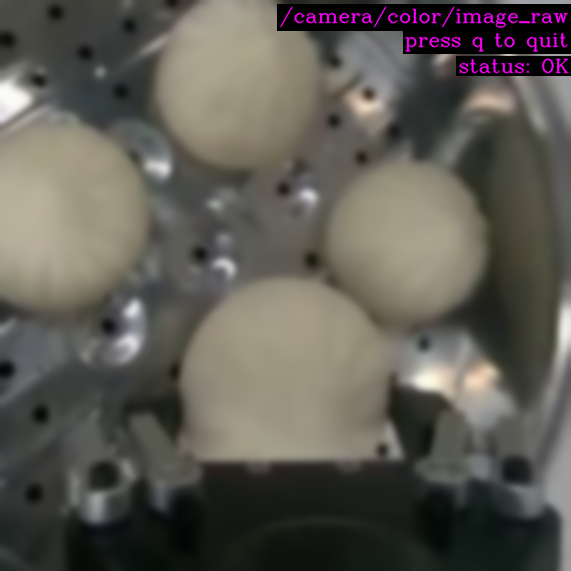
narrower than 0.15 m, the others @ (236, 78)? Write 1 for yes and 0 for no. 1
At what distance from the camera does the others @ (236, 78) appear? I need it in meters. Roughly 0.249 m from the viewpoint.
